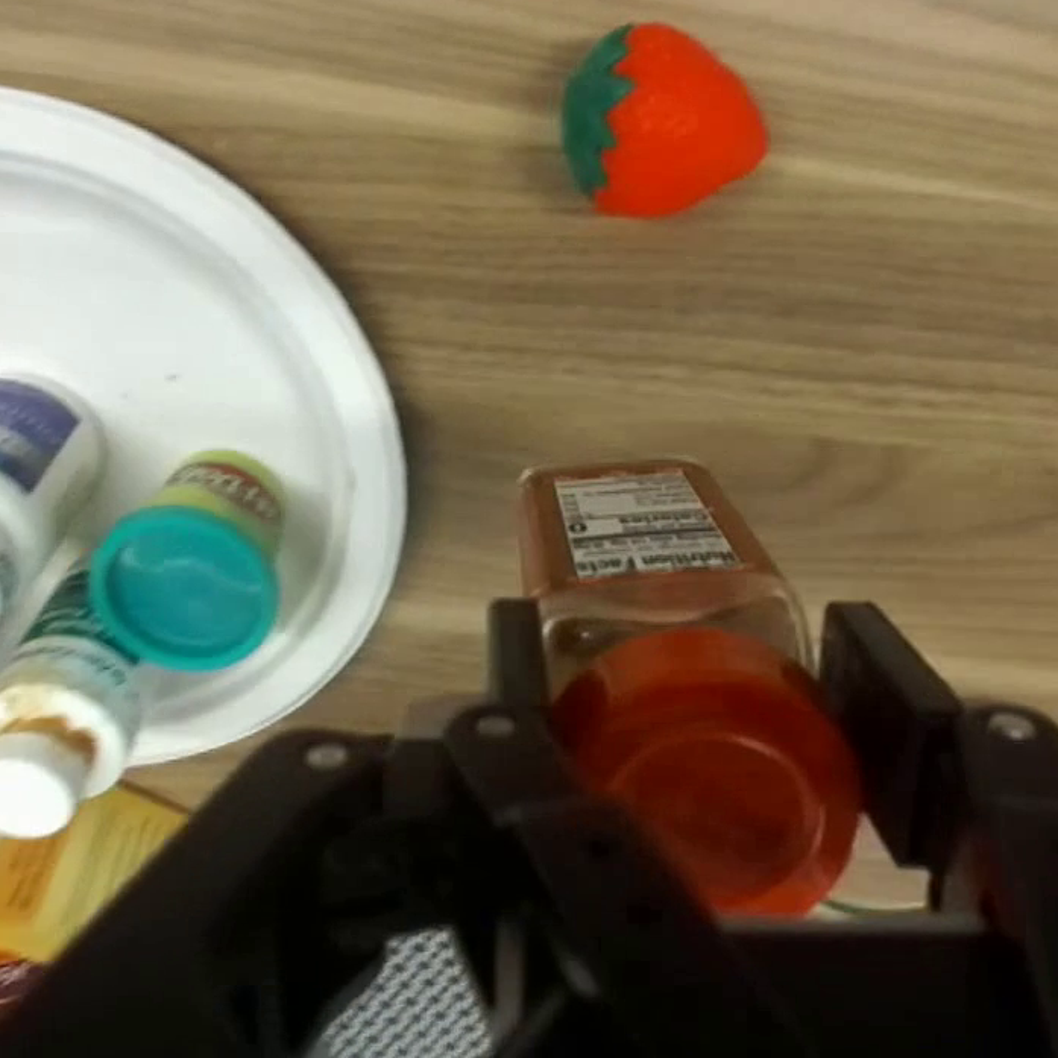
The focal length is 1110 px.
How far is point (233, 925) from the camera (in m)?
0.09
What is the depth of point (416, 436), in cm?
34.2
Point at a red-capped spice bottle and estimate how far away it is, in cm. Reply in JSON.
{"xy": [692, 726], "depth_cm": 14.5}
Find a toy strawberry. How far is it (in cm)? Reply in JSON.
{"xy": [665, 137], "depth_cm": 25.7}
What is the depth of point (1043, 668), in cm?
38.7
